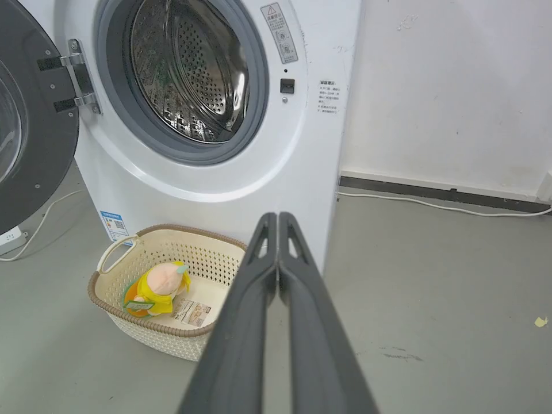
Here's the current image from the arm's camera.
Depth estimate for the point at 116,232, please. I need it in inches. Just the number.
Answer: 30.3
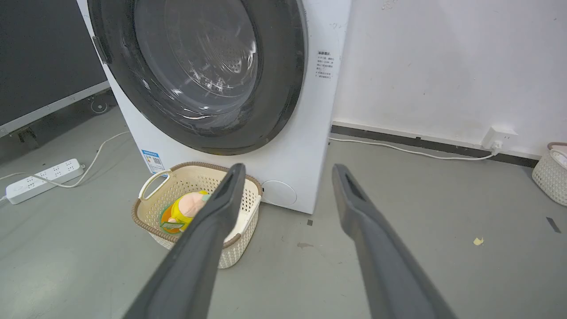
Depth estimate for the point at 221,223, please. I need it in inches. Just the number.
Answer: 3.2
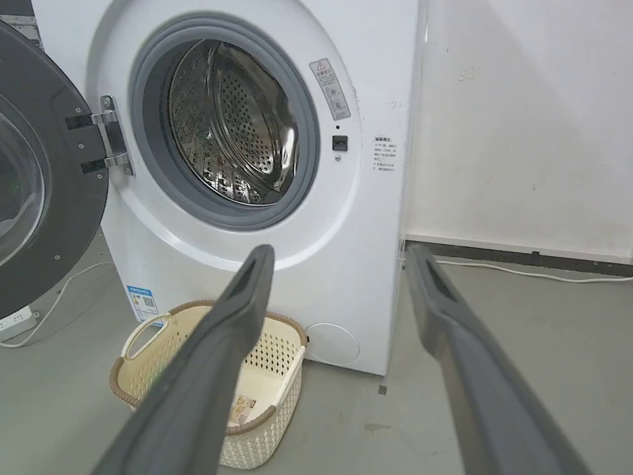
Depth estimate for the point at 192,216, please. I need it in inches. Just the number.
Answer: 25.1
